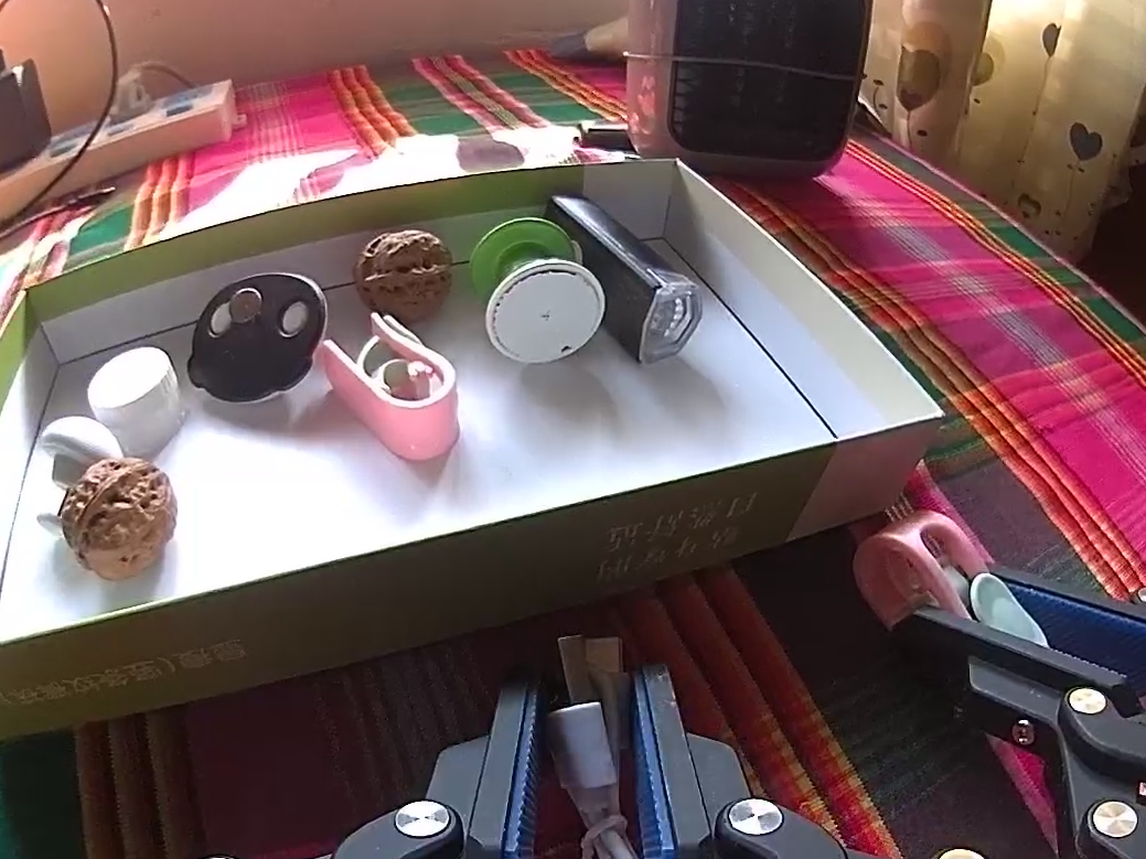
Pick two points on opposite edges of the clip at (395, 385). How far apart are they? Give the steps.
True size ≈ 2.6 cm
Endpoints: (361, 419), (433, 349)
Size in pixels = √((433 - 361)² + (419 - 349)²) = 100 px
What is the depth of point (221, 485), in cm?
15.8
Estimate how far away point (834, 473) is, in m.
0.142
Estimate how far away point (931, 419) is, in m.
0.143
